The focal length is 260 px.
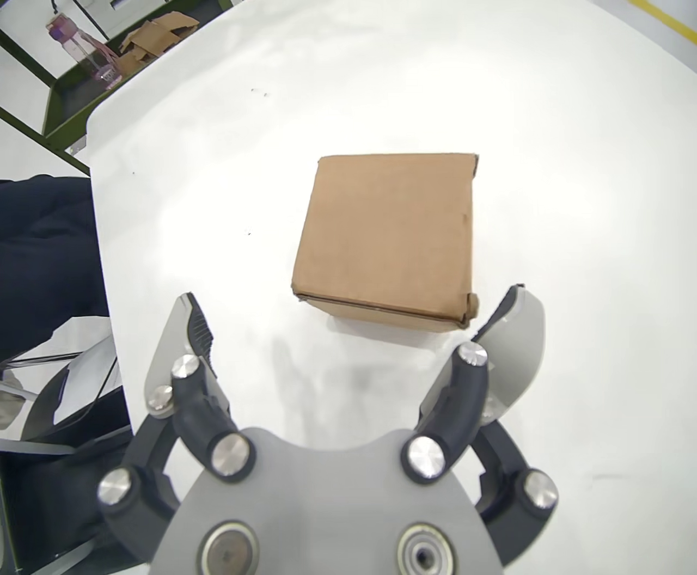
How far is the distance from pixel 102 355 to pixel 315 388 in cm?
60.6

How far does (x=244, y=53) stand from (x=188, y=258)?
279 millimetres

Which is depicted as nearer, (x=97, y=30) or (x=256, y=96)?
(x=256, y=96)

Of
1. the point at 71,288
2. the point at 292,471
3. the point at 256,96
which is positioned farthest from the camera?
the point at 71,288

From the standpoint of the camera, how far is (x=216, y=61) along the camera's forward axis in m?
0.328

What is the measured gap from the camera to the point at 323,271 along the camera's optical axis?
0.418ft

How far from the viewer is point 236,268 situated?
235 mm

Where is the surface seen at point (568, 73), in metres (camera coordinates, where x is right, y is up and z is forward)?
(0.209, 0.183, 0.209)

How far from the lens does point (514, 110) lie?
0.212 m

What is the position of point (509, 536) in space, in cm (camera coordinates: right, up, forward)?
(4.0, -6.1, 5.3)

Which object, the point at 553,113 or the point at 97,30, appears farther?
the point at 97,30

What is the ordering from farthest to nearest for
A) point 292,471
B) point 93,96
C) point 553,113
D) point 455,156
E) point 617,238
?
point 93,96
point 553,113
point 617,238
point 455,156
point 292,471

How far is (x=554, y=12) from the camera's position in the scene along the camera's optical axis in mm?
231

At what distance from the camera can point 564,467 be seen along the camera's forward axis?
0.141 meters

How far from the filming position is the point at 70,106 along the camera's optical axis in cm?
71.7

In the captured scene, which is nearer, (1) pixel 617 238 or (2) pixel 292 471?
(2) pixel 292 471

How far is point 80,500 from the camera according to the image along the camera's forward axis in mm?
446

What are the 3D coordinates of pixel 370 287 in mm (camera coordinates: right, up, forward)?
(14, -6, 119)

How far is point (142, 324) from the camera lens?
0.244m

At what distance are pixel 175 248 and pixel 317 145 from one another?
6.86 inches

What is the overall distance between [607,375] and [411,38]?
0.350 m

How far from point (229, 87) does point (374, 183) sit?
0.958 ft

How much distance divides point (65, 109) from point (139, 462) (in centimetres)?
116.4
